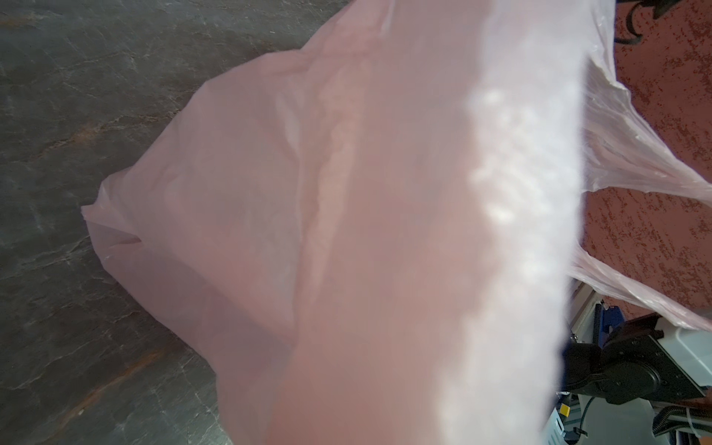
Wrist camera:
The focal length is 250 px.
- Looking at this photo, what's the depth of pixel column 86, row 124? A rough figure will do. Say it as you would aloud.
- Twenty centimetres.
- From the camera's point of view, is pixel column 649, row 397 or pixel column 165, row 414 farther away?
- Pixel column 649, row 397.
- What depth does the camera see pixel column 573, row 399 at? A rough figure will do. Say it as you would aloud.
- Forty centimetres.
